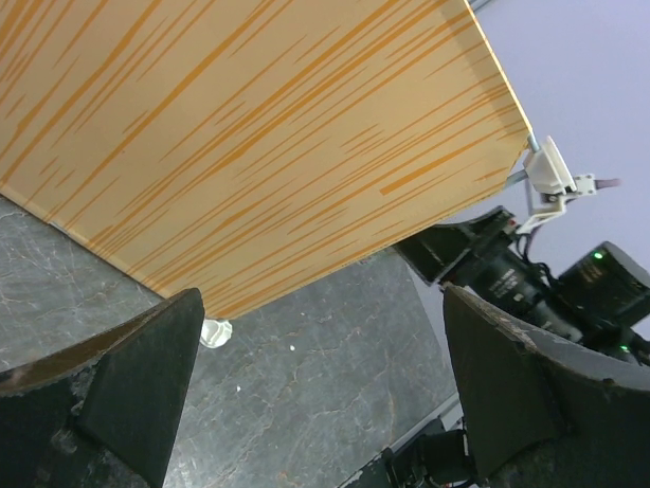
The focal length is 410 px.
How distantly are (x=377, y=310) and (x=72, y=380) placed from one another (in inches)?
24.44

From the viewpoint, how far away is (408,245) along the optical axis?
0.407m

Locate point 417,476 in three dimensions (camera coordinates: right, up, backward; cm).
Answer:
(11.7, -29.5, -51.9)

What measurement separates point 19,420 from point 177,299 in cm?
6.9

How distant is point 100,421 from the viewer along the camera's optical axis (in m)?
0.086

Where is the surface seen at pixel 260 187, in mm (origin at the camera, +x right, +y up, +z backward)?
(-41, 36, -265)

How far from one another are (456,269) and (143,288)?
0.904 feet

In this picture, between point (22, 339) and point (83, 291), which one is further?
point (83, 291)

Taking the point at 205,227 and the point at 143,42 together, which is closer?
the point at 143,42

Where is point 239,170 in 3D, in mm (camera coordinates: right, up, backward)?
(-53, 45, -256)

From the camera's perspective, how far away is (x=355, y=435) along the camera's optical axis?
1.600 feet

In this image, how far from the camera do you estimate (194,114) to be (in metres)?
0.231

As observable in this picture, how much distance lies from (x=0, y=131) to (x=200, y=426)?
9.85 inches

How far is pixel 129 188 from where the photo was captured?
27.2 centimetres

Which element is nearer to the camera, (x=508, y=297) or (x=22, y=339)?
(x=22, y=339)

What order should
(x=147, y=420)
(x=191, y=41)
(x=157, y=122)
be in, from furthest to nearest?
(x=157, y=122), (x=191, y=41), (x=147, y=420)

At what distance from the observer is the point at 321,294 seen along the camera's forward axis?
563mm

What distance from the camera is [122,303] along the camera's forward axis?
0.326 metres

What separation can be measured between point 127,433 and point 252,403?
308mm

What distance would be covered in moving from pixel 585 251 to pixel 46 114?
828 mm

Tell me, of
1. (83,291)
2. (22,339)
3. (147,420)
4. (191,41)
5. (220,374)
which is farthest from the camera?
(220,374)

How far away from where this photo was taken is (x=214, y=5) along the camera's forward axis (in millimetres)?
191

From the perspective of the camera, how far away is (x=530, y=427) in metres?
0.081
